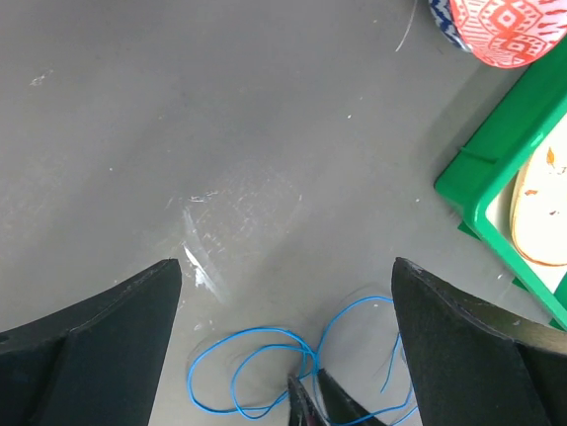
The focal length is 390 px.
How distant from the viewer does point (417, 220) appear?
0.343m

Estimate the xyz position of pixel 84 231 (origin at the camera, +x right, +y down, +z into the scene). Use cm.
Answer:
(-12.5, 1.2, 24.0)

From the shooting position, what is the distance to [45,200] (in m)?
0.226

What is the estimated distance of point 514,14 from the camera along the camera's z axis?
252 millimetres

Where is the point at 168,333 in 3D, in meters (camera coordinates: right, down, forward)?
(-0.040, 0.042, 0.134)

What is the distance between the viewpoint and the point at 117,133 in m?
0.227

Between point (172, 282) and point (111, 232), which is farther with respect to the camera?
point (111, 232)

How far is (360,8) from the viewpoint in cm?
25.3

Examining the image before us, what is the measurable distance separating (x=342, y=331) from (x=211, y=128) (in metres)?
0.224

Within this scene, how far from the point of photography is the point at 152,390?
119 mm

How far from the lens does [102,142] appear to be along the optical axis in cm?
22.6

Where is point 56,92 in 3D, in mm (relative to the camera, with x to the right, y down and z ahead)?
(-123, -66, 208)

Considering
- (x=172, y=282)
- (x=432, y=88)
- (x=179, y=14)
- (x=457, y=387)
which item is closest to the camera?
(x=457, y=387)

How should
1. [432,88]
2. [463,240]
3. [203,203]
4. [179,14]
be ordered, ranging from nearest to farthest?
[179,14]
[203,203]
[432,88]
[463,240]

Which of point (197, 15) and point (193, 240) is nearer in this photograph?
point (197, 15)

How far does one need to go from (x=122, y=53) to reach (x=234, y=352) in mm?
238

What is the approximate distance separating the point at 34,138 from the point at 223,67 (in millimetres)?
115

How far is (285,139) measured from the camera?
10.54 inches

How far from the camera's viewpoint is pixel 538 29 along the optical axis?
0.253 m

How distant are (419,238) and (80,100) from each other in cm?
28.7

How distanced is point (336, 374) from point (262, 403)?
78mm

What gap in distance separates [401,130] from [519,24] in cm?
9.9
